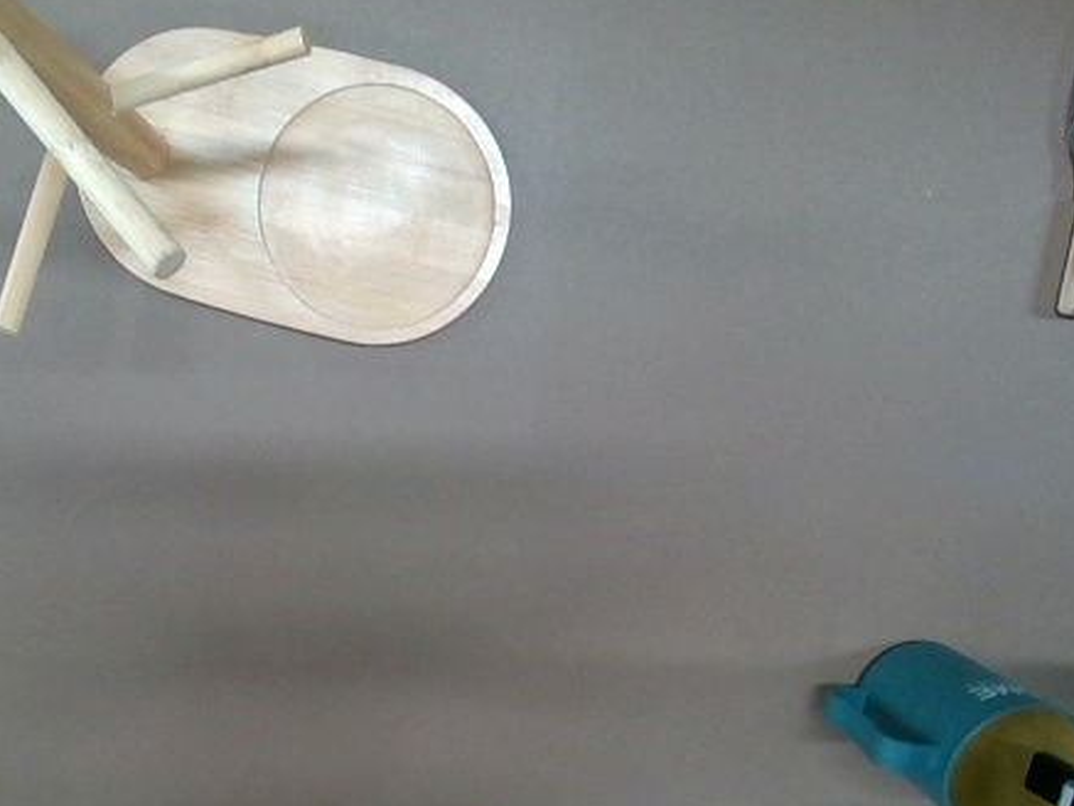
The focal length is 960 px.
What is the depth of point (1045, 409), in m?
0.54
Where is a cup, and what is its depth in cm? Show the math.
Pixel: (935, 716)
Edge pixels: (924, 790), (996, 676)
Apparent size = sqrt((996 - 924)**2 + (790 - 676)**2) = 135 px
Real size ~ 7.1 cm
Depth = focal length * real size / apparent size = 960 * 7.1 / 135 = 50.5 cm
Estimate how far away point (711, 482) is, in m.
0.53
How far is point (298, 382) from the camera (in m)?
0.51
